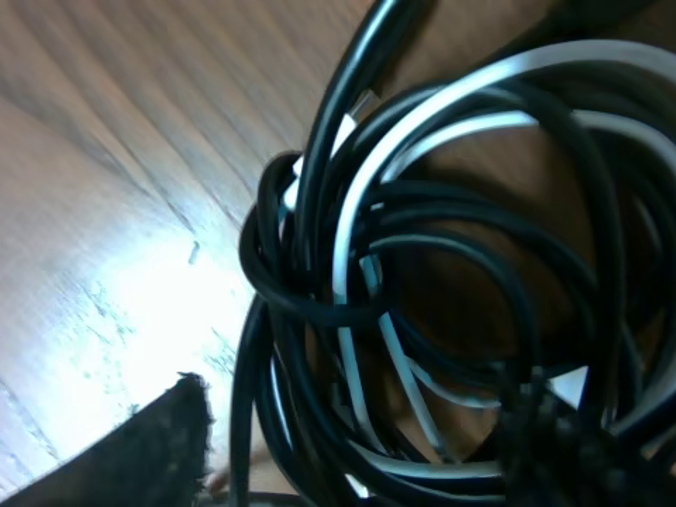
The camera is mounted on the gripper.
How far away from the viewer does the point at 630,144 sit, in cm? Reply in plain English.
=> 10.9 centimetres from the camera.
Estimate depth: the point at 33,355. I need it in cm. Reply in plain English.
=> Its depth is about 13.6 centimetres.
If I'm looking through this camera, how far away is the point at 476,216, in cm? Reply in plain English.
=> I'd estimate 11.2 centimetres.
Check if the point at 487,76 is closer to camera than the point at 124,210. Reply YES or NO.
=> YES.
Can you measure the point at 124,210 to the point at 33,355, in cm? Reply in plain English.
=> About 5.3 centimetres apart.
